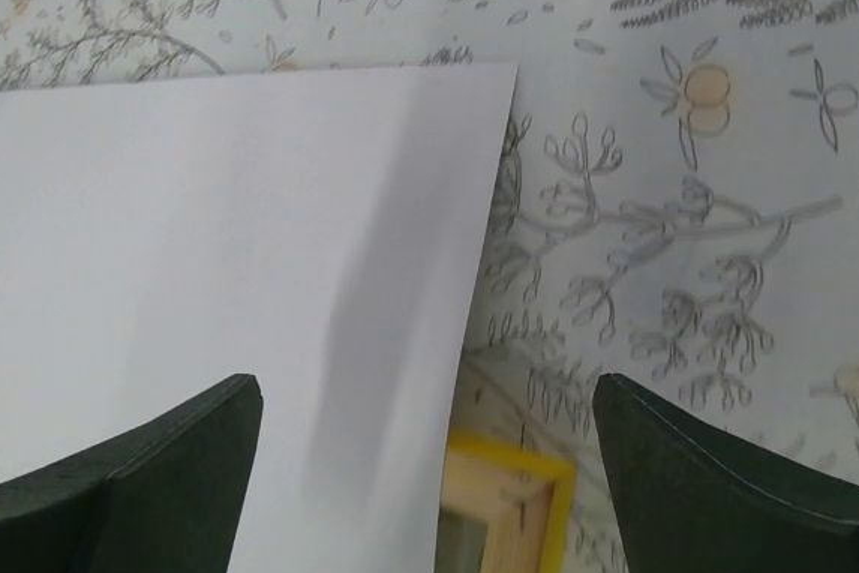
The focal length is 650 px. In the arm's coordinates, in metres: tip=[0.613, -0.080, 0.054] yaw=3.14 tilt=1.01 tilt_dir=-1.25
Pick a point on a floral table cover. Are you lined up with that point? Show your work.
Floral table cover: at (780, 228)
Going straight down, the gripper lands at: (492, 373)
Gap right in the picture ≈ 0.074 m
Gap up in the picture ≈ 0.035 m
Picture right, in the arm's axes = (cos(yaw), sin(yaw)) = (cos(3.14), sin(3.14)) = (-1.000, 0.002)
Picture up, in the arm's axes = (-sin(yaw), cos(yaw)) = (-0.002, -1.000)
Move = gap right × picture right + gap up × picture up = 0.074 × (-1.000, 0.002) + 0.035 × (-0.002, -1.000) = (-0.074, -0.035) m
Target = tip + move = (0.613, -0.080) + (-0.074, -0.035) = (0.539, -0.115) m
Length of the move = √((-0.074)² + (-0.035)²) = 0.082 m
Lined up (within 0.02 m)? 0.082 ≥ 0.02, so no
